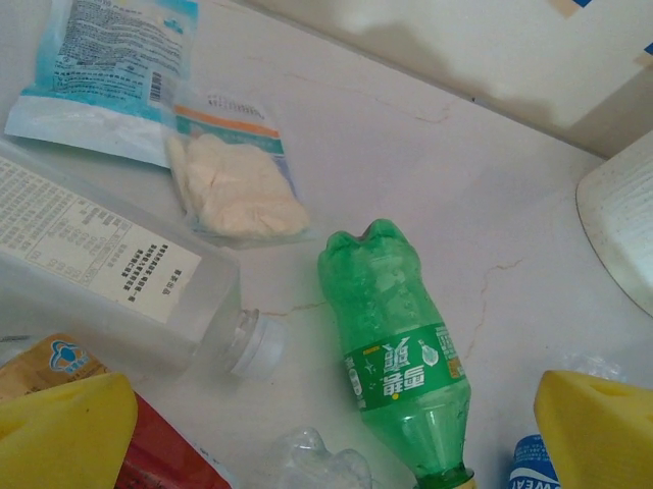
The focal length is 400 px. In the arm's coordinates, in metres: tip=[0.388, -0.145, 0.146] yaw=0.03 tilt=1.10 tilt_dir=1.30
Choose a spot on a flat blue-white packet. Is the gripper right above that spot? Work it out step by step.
Flat blue-white packet: pixel (113, 71)
Where the gripper would land: (201, 447)
Offset right in the image ≈ -0.091 m
Offset up in the image ≈ 0.199 m
Image right, in the arm's axes = (cos(yaw), sin(yaw)) = (cos(0.03), sin(0.03)) = (1.000, 0.030)
Image up, in the arm's axes = (-sin(yaw), cos(yaw)) = (-0.030, 1.000)
Move = offset right × image right + offset up × image up = -0.091 × (1.000, 0.030) + 0.199 × (-0.030, 1.000) = (-0.097, 0.196) m
Target = tip + move = (0.388, -0.145) + (-0.097, 0.196) = (0.291, 0.051) m
Length of the move = √((-0.097)² + 0.196²) = 0.219 m
Lined up (within 0.02 m)? 0.219 ≥ 0.02, so no
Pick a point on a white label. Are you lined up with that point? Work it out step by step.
White label: pixel (113, 286)
Where the gripper would land: (201, 447)
Offset right in the image ≈ -0.055 m
Offset up in the image ≈ 0.047 m
Image right, in the arm's axes = (cos(yaw), sin(yaw)) = (cos(0.03), sin(0.03)) = (1.000, 0.030)
Image up, in the arm's axes = (-sin(yaw), cos(yaw)) = (-0.030, 1.000)
Move = offset right × image right + offset up × image up = -0.055 × (1.000, 0.030) + 0.047 × (-0.030, 1.000) = (-0.056, 0.045) m
Target = tip + move = (0.388, -0.145) + (-0.056, 0.045) = (0.332, -0.100) m
Length of the move = √((-0.056)² + 0.045²) = 0.072 m
Lined up (within 0.02 m)? 0.072 ≥ 0.02, so no
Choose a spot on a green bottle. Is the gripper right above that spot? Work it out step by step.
Green bottle: pixel (398, 357)
Where the gripper would land: (201, 447)
Offset right in the image ≈ 0.077 m
Offset up in the image ≈ 0.039 m
Image right, in the arm's axes = (cos(yaw), sin(yaw)) = (cos(0.03), sin(0.03)) = (1.000, 0.030)
Image up, in the arm's axes = (-sin(yaw), cos(yaw)) = (-0.030, 1.000)
Move = offset right × image right + offset up × image up = 0.077 × (1.000, 0.030) + 0.039 × (-0.030, 1.000) = (0.076, 0.041) m
Target = tip + move = (0.388, -0.145) + (0.076, 0.041) = (0.464, -0.104) m
Length of the move = √(0.076² + 0.041²) = 0.086 m
Lined up (within 0.02 m)? 0.086 ≥ 0.02, so no
